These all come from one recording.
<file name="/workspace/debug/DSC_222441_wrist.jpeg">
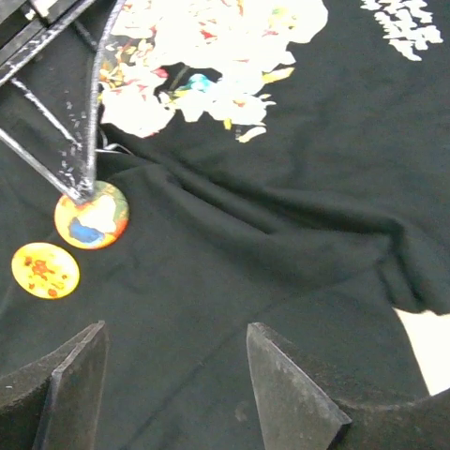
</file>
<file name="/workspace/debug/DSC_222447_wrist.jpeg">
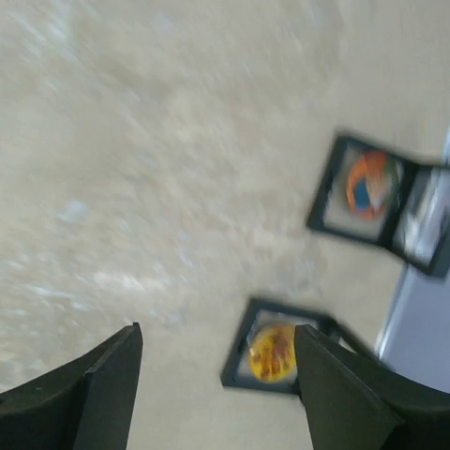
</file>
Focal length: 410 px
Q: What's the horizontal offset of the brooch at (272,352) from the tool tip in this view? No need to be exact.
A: 38 mm to the right
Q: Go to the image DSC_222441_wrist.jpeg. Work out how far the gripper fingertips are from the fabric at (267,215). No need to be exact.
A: 119 mm
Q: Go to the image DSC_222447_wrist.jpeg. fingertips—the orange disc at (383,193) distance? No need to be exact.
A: 189 mm
